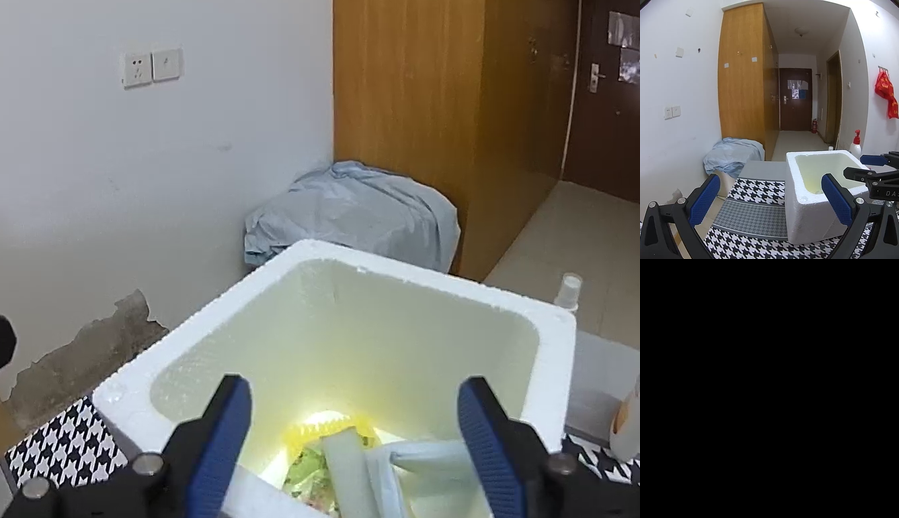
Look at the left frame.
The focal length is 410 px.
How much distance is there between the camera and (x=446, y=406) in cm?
24.7

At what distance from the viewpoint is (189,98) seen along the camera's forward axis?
106.8cm

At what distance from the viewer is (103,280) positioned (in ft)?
3.378

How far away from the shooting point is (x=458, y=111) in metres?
1.232

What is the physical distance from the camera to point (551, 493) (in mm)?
63

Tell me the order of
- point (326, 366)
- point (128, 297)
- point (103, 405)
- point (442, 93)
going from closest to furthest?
point (103, 405) → point (326, 366) → point (128, 297) → point (442, 93)

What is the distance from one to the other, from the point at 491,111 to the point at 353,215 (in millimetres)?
632

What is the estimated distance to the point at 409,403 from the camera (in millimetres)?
266

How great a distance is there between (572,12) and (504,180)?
6.368 feet

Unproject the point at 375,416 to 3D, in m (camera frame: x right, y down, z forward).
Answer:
(0.040, 0.118, 0.290)

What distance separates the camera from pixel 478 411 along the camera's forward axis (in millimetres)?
95

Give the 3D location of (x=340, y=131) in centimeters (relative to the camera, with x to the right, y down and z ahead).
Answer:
(7.6, -50.8, 157.7)

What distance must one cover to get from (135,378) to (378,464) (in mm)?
127

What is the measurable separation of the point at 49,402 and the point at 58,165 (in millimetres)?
658

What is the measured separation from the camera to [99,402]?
0.150 meters

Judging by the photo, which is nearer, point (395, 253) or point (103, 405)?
point (103, 405)

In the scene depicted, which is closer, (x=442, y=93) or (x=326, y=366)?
(x=326, y=366)

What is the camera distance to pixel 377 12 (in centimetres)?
125.5

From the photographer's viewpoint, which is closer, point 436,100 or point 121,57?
point 121,57

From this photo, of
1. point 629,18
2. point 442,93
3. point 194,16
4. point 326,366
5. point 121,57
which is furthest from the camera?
point 629,18

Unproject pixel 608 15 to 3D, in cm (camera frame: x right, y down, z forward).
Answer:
(230.9, -206.5, 232.3)

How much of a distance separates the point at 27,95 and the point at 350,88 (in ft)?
3.661

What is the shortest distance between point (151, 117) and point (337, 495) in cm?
105.9
